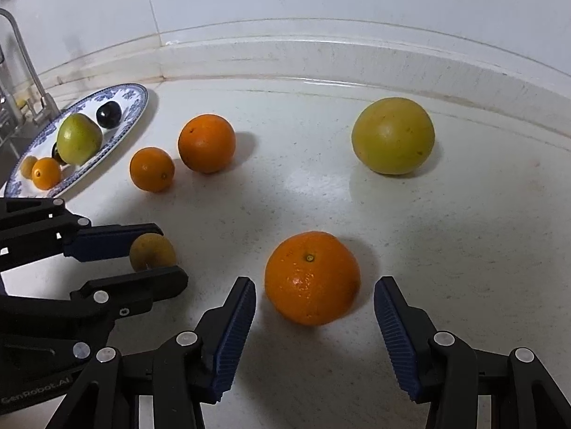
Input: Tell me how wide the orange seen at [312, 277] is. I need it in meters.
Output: 0.040 meters, roughly.
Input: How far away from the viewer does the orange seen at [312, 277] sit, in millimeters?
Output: Roughly 107 millimeters from the viewpoint.
